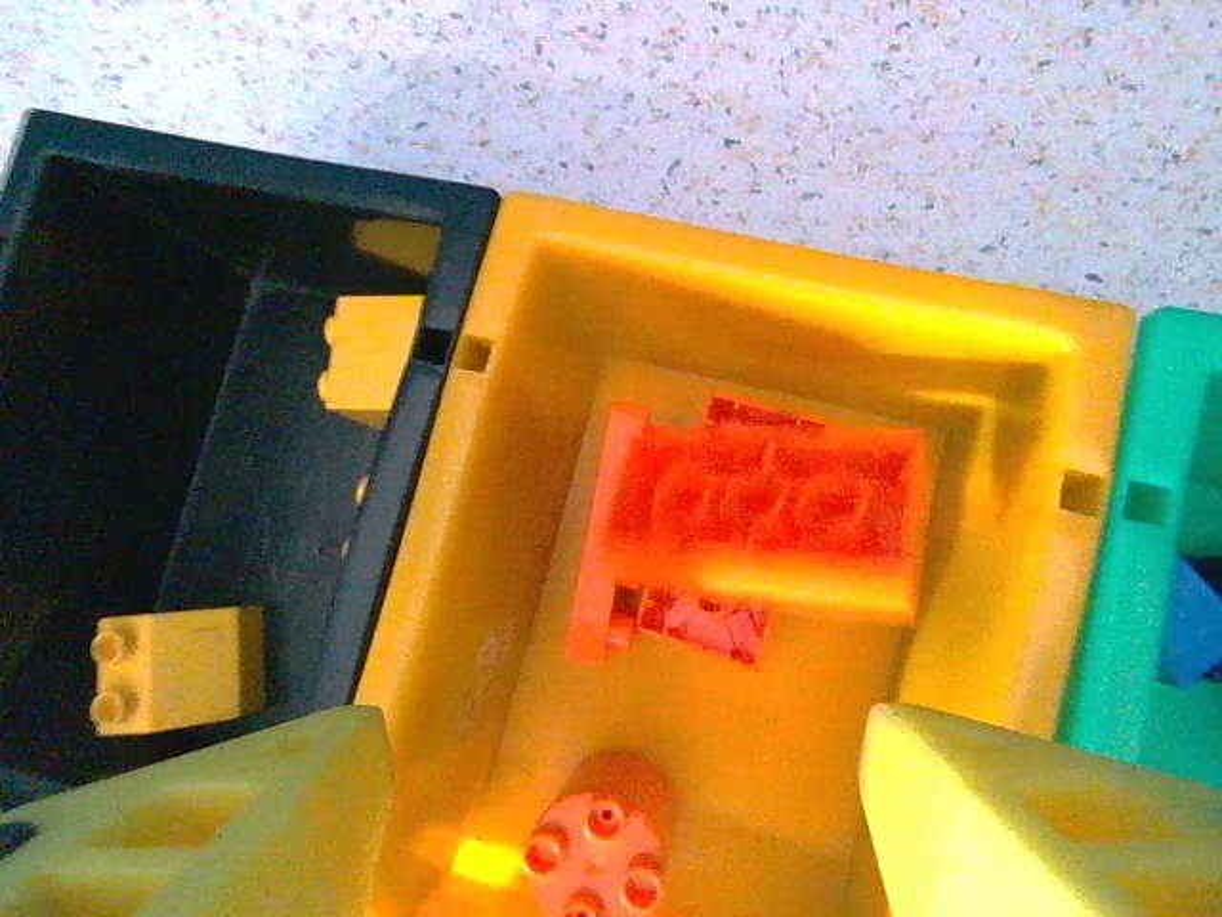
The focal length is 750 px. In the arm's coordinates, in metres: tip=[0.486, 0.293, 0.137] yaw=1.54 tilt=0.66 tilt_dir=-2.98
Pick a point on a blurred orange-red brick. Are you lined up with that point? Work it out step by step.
Blurred orange-red brick: at (753, 516)
Spot straight below the gripper: (684, 668)
Offset right in the picture ≈ 0.018 m
Offset up in the picture ≈ 0.035 m
Picture right, in the arm's axes = (cos(yaw), sin(yaw)) = (cos(1.54), sin(1.54)) = (0.031, 1.000)
Picture up, in the arm's axes = (-sin(yaw), cos(yaw)) = (-1.000, 0.031)
Move = offset right × picture right + offset up × picture up = 0.018 × (0.031, 1.000) + 0.035 × (-1.000, 0.031) = (-0.034, 0.019) m
Goal = tip + move = (0.486, 0.293) + (-0.034, 0.019) = (0.452, 0.312) m
Length of the move = √((-0.034)² + 0.019²) = 0.039 m
Lined up (within 0.02 m)? 0.039 ≥ 0.02, so no
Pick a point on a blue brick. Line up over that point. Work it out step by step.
Blue brick: at (1192, 629)
Spot straight below the gripper: (684, 668)
Offset right in the picture ≈ 0.112 m
Offset up in the picture ≈ 0.010 m
Picture right, in the arm's axes = (cos(yaw), sin(yaw)) = (cos(1.54), sin(1.54)) = (0.031, 1.000)
Picture up, in the arm's axes = (-sin(yaw), cos(yaw)) = (-1.000, 0.031)
Move = offset right × picture right + offset up × picture up = 0.112 × (0.031, 1.000) + 0.010 × (-1.000, 0.031) = (-0.007, 0.112) m
Goal = tip + move = (0.486, 0.293) + (-0.007, 0.112) = (0.479, 0.405) m
Length of the move = √((-0.007)² + 0.112²) = 0.112 m
Lined up before moving (within 0.02 m)? 0.112 ≥ 0.02, so no
